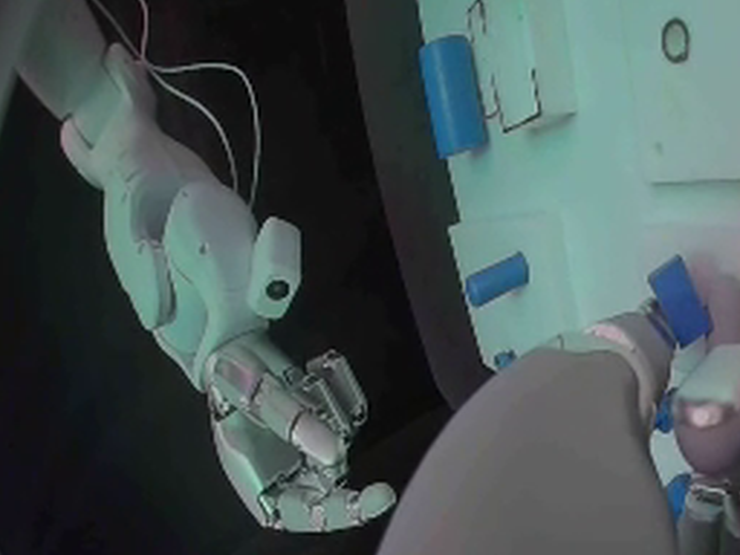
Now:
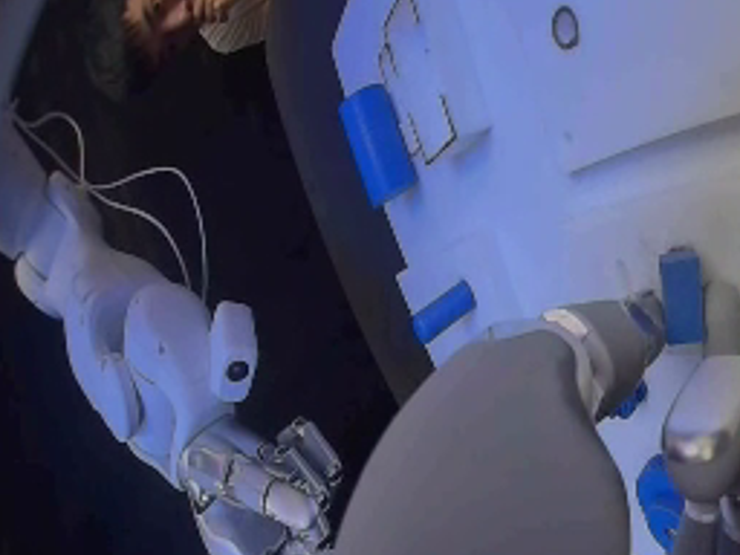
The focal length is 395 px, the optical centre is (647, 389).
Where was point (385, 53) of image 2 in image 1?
[477, 9]
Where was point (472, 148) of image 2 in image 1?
[552, 127]
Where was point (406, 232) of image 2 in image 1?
[465, 189]
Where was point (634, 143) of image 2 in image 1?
[727, 176]
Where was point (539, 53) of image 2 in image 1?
[642, 56]
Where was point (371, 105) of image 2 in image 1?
[452, 56]
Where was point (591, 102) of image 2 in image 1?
[689, 122]
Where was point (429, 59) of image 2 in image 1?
[524, 28]
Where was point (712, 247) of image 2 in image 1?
out of view
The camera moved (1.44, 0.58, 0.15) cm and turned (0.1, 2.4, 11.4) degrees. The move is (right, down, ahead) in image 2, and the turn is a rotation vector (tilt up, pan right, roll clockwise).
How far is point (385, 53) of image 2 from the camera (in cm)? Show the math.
Same point in image 1: (477, 9)
Lens distortion: too large to triangulate
Depth by eye ≈ 15.9 cm
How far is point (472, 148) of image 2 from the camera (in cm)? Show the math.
Same point in image 1: (552, 127)
Lens distortion: too large to triangulate
Depth by eye ≈ 18.1 cm
